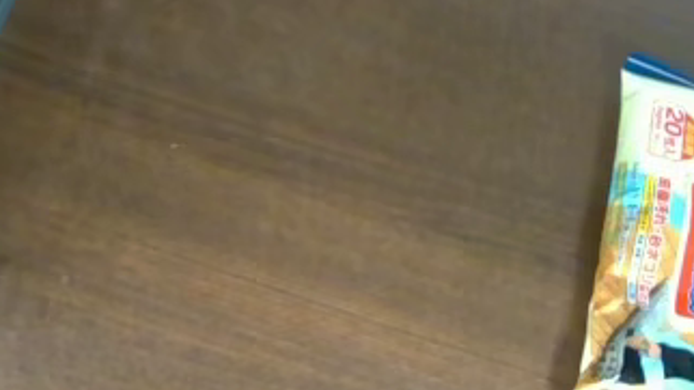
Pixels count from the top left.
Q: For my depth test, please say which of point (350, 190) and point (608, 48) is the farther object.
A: point (608, 48)
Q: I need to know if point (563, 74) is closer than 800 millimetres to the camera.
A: Yes
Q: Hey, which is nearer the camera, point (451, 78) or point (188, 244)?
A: point (188, 244)
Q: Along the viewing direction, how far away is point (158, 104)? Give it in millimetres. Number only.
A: 386
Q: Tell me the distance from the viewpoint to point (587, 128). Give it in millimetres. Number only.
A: 447
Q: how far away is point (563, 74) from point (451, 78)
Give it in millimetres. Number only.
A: 77
